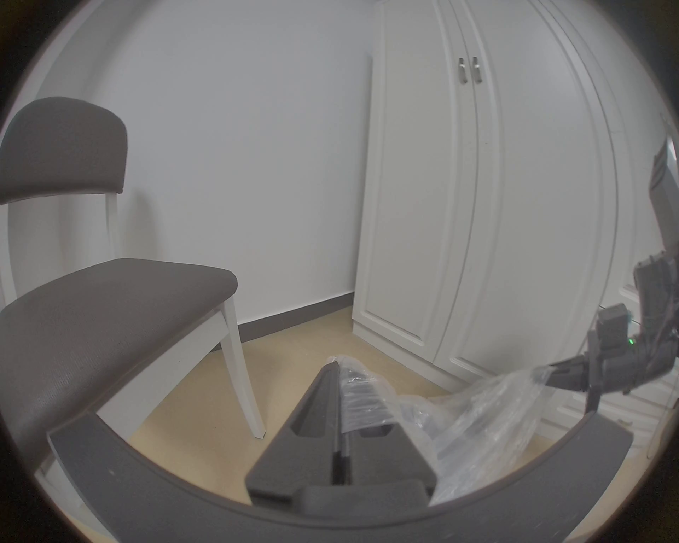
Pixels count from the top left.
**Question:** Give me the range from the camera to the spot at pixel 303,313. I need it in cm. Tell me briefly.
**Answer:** The distance from the camera to the spot at pixel 303,313 is 89.1 cm.

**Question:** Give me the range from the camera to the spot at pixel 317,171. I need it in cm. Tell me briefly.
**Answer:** The distance from the camera to the spot at pixel 317,171 is 73.2 cm.

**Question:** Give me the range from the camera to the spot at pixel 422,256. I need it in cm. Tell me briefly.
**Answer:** The distance from the camera to the spot at pixel 422,256 is 54.8 cm.

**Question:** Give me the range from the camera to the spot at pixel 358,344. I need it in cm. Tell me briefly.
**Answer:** The distance from the camera to the spot at pixel 358,344 is 77.9 cm.

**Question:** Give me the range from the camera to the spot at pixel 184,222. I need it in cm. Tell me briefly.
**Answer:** The distance from the camera to the spot at pixel 184,222 is 45.8 cm.

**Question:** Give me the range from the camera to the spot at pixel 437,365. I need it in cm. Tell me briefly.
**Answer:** The distance from the camera to the spot at pixel 437,365 is 53.8 cm.

